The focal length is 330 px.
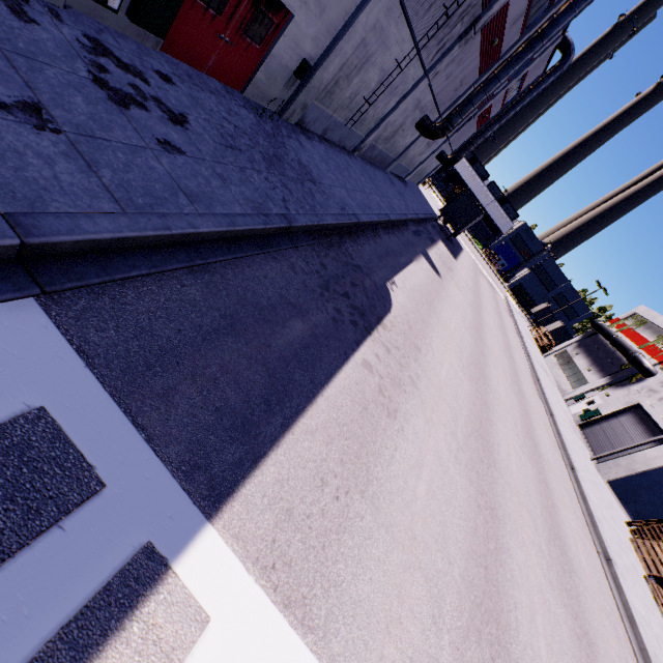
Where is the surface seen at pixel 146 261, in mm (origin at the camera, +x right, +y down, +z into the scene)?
(-2318, -877, 4156)

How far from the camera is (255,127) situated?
913 cm

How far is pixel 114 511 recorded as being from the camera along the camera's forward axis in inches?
105

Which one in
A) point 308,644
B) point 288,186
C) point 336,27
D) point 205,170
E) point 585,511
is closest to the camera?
point 308,644

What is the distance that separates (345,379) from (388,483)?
1.88 metres

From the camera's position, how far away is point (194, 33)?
295 inches

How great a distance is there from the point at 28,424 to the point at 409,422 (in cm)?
617

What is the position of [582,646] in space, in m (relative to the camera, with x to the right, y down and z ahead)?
(5.56, 6.98, 7.33)

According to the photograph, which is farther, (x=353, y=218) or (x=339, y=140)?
(x=339, y=140)

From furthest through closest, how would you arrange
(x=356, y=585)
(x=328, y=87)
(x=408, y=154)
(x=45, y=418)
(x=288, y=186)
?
(x=408, y=154) → (x=328, y=87) → (x=288, y=186) → (x=356, y=585) → (x=45, y=418)

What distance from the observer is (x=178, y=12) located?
6.91 m

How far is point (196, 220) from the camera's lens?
497cm

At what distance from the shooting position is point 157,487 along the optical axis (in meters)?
2.97

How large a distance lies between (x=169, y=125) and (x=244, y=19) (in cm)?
445

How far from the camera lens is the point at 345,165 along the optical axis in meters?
15.3

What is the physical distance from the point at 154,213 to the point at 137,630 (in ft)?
14.2

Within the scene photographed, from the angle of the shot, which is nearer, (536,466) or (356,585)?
(356,585)

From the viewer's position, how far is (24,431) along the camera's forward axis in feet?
8.28

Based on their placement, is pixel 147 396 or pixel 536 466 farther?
pixel 536 466

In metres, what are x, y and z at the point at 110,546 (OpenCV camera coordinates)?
(-1.69, 1.64, 2.53)

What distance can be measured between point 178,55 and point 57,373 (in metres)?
8.37

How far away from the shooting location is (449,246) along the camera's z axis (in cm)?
3203

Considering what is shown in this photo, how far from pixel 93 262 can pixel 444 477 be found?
7.06 metres
